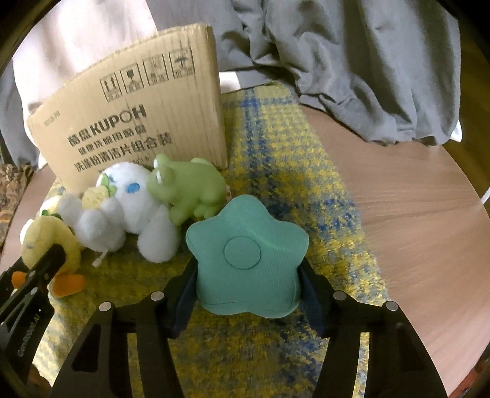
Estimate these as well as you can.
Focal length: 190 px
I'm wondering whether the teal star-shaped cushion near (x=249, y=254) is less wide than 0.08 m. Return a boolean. True
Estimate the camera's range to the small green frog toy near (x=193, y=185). It's roughly 0.130 m from the lens.
